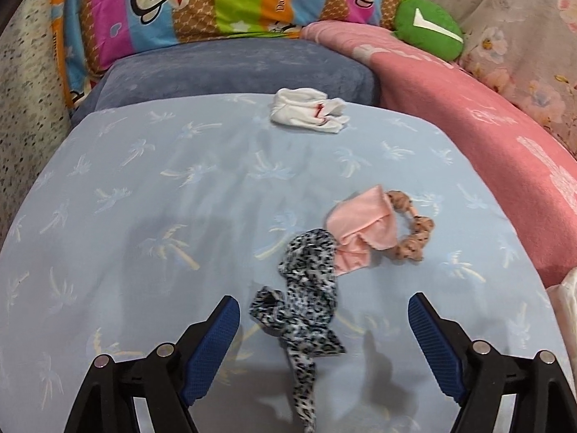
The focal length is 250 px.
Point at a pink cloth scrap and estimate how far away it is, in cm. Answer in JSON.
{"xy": [358, 229], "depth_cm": 18.8}
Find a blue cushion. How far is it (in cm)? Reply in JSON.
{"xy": [236, 74], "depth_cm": 43.2}
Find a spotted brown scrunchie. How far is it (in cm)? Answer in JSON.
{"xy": [414, 237], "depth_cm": 20.8}
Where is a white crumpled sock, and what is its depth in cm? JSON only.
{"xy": [307, 110], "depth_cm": 29.6}
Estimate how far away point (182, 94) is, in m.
0.370
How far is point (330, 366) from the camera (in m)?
0.143
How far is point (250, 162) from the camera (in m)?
0.244
